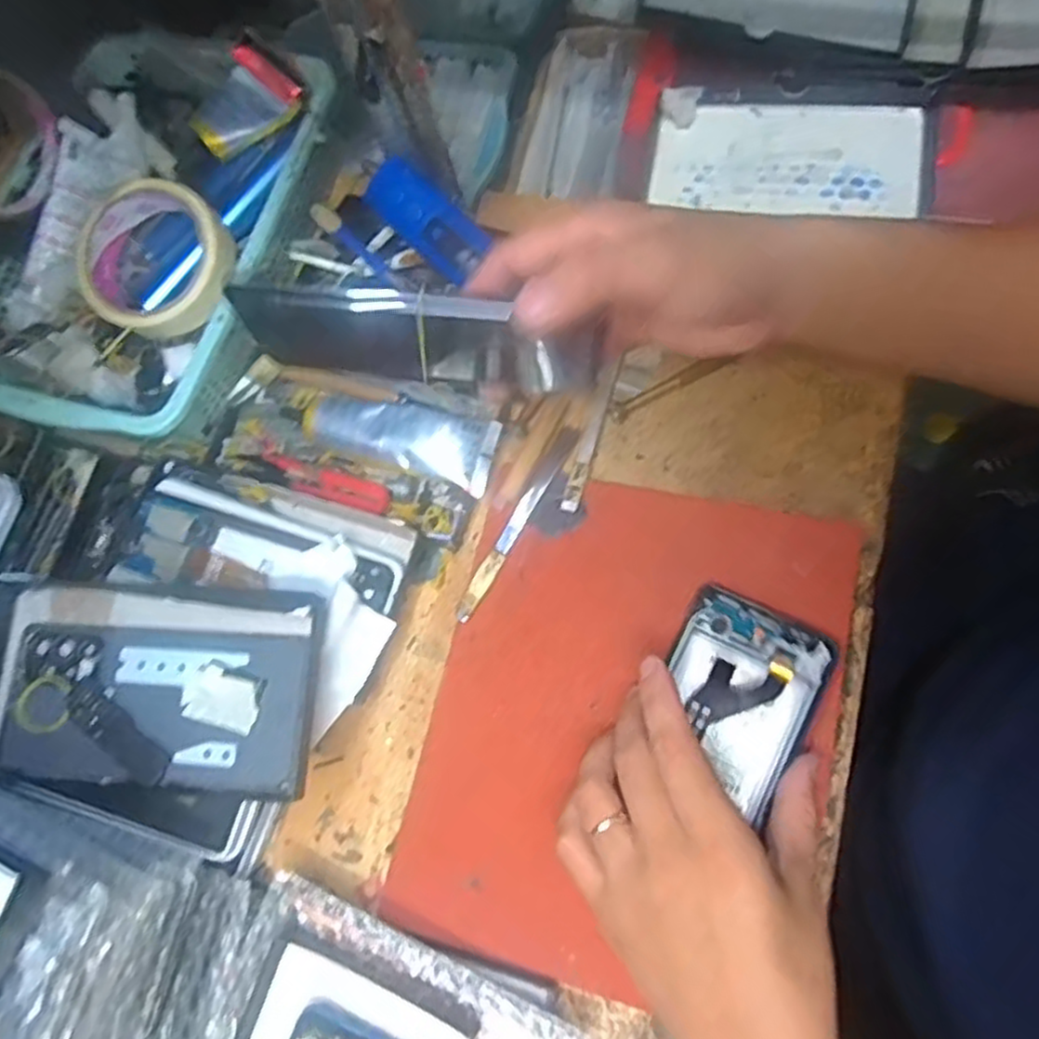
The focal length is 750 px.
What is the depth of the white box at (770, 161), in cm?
51.7
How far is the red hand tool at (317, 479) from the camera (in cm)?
45.4
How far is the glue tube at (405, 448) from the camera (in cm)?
44.5
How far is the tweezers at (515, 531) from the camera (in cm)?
43.7
